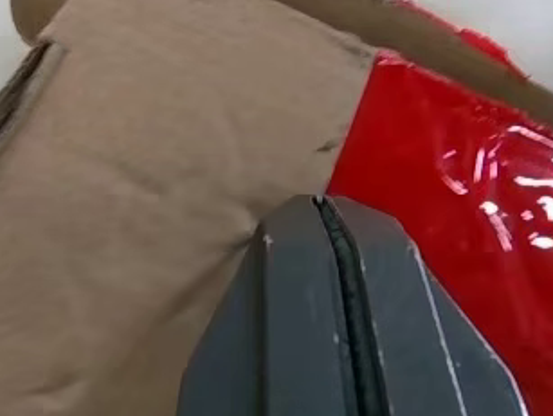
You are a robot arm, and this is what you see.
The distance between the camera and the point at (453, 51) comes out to 140mm.
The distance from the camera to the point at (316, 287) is 70mm.
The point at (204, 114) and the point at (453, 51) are 59mm apart.
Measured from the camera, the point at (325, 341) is 65mm away.
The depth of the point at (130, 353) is 89mm.
